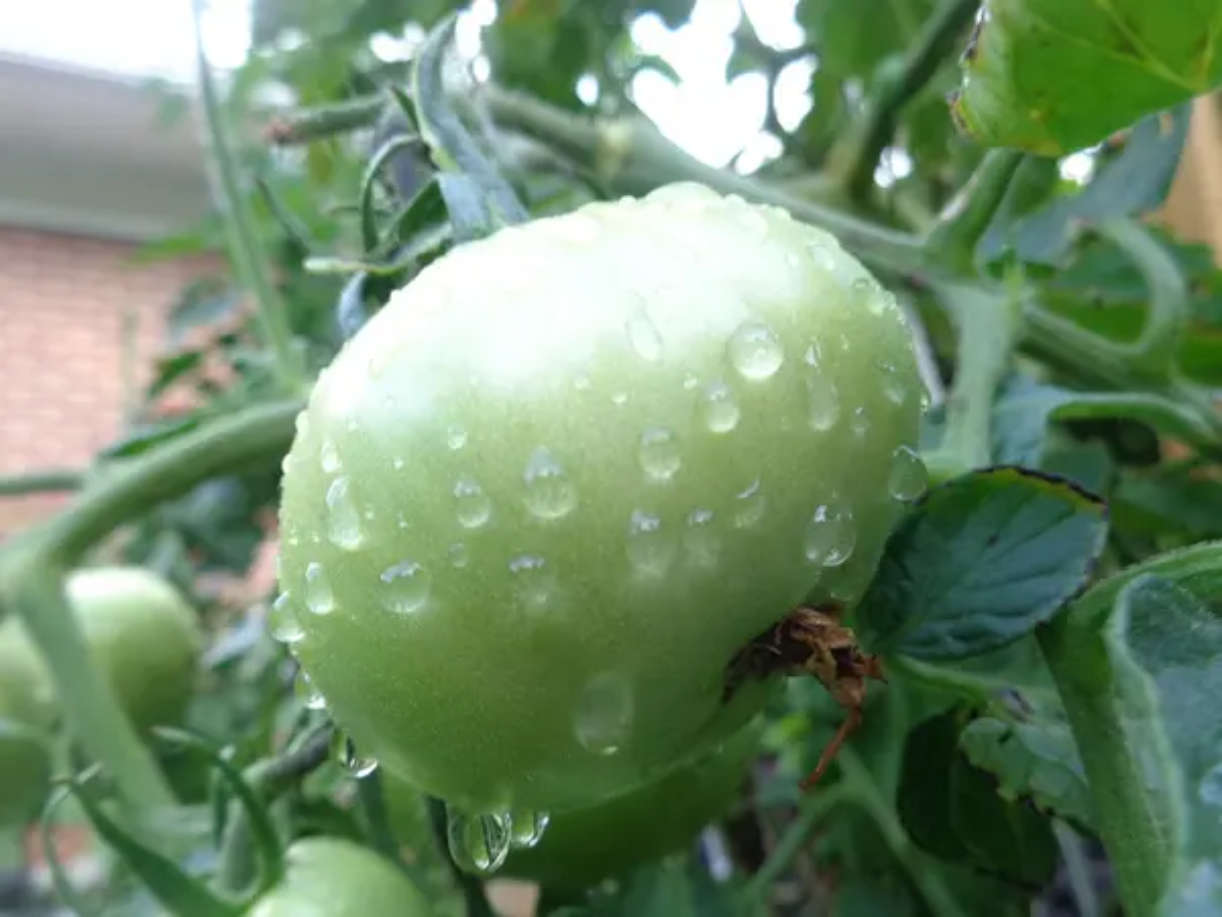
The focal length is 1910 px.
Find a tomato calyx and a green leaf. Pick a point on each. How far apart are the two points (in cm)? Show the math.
Tomato calyx: pixel (815, 659), depth ≈ 19.3 cm
Green leaf: pixel (982, 563), depth ≈ 21.1 cm
Offset in the image plane ≈ 2.2 cm
Depth offset = 21.1 − 19.3 = 1.8 cm
Straight-line distance = √(offset in the image plane² + depth offset²) = √(2.2² + 1.8²) = 2.8 cm
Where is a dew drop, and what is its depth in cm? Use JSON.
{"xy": [603, 714], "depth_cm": 18.3}
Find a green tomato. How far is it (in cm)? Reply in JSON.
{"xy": [591, 490], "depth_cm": 17.5}
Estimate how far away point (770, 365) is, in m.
0.181
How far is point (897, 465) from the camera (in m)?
0.193
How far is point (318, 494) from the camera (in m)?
0.186
